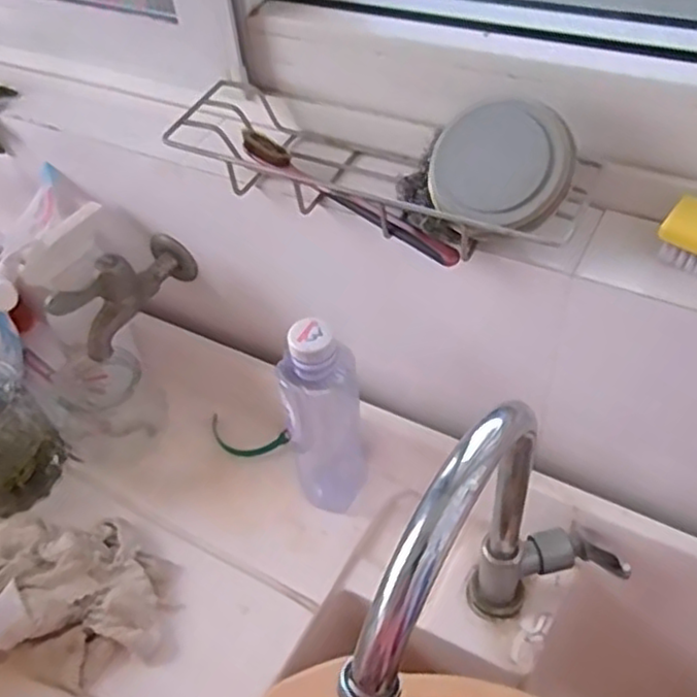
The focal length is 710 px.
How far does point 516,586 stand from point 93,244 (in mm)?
441

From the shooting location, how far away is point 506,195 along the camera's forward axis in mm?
398

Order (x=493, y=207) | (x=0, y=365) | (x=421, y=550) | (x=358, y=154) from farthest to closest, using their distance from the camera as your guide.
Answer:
(x=0, y=365) → (x=358, y=154) → (x=493, y=207) → (x=421, y=550)

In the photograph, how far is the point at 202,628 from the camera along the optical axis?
1.756ft

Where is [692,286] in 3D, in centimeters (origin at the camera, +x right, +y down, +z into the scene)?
(19.7, -3.6, 40.7)

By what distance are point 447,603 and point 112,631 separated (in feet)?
0.812

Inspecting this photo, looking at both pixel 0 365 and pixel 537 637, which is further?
pixel 0 365

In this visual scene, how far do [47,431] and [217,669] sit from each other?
0.862 ft

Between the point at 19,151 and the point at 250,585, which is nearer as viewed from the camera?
the point at 250,585

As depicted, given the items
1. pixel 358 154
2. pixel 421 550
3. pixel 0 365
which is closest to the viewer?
pixel 421 550

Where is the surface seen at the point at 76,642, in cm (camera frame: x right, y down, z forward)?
(-19.7, 21.4, 51.6)

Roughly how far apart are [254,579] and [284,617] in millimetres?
39

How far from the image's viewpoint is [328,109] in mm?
520

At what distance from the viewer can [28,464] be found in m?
0.601

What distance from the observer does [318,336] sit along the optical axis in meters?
0.476

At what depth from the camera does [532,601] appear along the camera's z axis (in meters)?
0.540

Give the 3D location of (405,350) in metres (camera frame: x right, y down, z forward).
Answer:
(0.053, 0.001, 0.652)

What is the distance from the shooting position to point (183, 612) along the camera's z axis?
540 mm

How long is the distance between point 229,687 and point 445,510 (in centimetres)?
33.4

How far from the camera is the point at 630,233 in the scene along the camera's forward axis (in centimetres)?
44.6

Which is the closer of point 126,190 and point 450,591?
point 450,591

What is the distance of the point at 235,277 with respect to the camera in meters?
0.651

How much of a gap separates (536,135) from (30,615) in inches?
18.41
